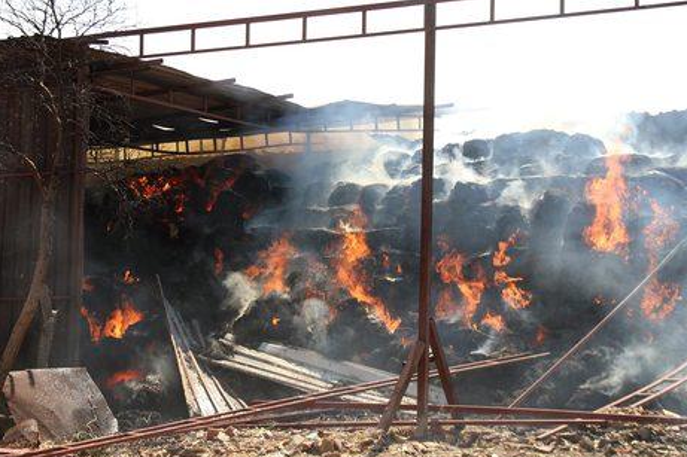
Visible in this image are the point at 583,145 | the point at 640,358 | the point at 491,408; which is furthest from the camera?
the point at 583,145

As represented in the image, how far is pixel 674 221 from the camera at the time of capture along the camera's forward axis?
15.7 m

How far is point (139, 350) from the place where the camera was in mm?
16219

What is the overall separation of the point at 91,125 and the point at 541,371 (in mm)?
10883

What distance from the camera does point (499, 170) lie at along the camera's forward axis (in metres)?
20.2

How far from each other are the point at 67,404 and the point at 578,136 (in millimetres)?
14029

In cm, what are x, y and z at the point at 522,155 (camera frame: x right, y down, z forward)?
(445, -182, 2059)

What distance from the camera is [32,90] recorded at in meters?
15.3

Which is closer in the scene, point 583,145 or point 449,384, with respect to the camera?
point 449,384

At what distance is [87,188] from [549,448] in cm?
1440

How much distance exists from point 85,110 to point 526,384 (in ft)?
29.6

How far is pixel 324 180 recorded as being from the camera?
73.3ft

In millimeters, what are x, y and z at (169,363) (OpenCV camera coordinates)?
(-3312, 2578, 15707)

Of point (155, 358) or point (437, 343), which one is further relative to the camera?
point (155, 358)

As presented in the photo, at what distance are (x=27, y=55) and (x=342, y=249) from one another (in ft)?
24.1

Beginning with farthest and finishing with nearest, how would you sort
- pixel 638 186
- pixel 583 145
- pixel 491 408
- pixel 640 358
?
1. pixel 583 145
2. pixel 638 186
3. pixel 640 358
4. pixel 491 408

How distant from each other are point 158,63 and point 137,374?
5.87 meters

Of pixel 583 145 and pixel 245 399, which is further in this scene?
pixel 583 145

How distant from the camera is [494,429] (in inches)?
423

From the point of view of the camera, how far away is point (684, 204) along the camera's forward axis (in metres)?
16.2

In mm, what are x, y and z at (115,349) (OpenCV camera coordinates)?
(-4477, 2372, 16256)

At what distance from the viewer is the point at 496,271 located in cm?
1620

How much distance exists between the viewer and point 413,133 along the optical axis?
29225 millimetres
